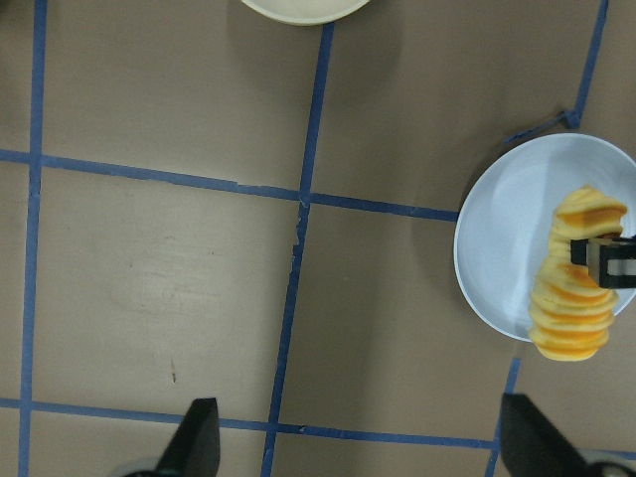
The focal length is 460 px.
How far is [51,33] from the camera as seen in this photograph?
38.9 centimetres

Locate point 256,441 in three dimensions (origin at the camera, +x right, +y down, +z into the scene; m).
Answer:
(-0.066, 0.208, 0.475)

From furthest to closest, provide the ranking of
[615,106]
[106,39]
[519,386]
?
1. [519,386]
2. [615,106]
3. [106,39]

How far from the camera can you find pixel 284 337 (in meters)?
0.456

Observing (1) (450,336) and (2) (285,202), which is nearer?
(2) (285,202)

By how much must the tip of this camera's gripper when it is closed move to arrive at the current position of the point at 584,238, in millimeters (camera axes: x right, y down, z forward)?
(196, -59, 204)

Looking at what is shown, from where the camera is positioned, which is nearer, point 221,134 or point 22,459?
point 221,134

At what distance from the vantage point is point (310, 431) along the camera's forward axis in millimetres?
477

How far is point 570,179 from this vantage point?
446 mm

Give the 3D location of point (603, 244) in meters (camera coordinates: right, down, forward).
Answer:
(0.198, 0.003, 0.322)

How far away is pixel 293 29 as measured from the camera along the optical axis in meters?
0.402

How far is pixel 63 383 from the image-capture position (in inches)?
17.64

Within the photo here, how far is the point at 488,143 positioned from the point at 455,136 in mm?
33

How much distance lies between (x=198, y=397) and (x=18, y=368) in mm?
173

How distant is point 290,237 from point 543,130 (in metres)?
0.260

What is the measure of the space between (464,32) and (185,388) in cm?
42.8

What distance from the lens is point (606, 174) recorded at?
44.2cm

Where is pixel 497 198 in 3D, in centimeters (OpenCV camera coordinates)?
(17.0, -4.0, 44.3)

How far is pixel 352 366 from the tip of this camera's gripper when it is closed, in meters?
0.315

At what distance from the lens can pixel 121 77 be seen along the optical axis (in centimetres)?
39.9

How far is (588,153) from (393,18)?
0.729ft

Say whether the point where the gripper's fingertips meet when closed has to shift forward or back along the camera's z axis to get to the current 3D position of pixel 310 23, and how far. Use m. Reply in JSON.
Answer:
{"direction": "forward", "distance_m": 0.188}

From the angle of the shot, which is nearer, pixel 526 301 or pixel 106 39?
pixel 106 39

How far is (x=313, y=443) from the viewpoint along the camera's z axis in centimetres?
48.0

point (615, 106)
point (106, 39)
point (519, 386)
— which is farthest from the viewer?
point (519, 386)

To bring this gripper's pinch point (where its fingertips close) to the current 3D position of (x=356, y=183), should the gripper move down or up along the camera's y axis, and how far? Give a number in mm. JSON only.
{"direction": "up", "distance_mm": 111}

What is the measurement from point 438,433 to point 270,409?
0.180 metres
